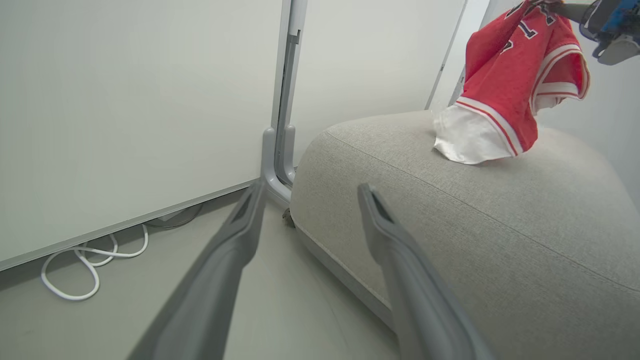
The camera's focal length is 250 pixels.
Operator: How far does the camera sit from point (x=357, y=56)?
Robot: ~82.0 centimeters
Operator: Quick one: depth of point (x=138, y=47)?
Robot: ~40.4 centimeters
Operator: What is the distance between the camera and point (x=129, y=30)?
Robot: ~38.5 centimeters
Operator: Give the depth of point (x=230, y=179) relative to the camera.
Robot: ~68.1 centimeters
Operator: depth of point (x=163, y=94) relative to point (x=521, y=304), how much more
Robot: ~20.0 centimeters
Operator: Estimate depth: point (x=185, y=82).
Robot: ~48.4 centimeters
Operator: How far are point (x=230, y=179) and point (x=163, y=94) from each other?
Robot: ~28.1 centimeters
